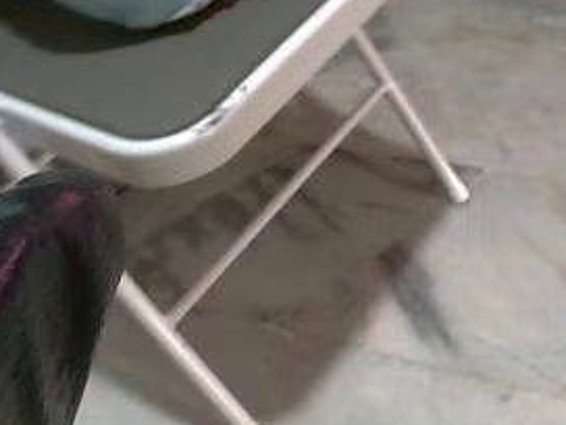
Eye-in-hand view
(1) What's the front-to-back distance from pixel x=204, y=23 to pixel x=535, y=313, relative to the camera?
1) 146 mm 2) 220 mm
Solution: 2) 220 mm
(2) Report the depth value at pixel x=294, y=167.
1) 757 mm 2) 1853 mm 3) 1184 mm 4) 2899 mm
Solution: 3) 1184 mm
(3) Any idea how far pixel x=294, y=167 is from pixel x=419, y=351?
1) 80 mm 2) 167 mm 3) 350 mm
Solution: 3) 350 mm
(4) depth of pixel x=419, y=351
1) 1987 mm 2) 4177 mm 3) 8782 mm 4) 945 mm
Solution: 4) 945 mm
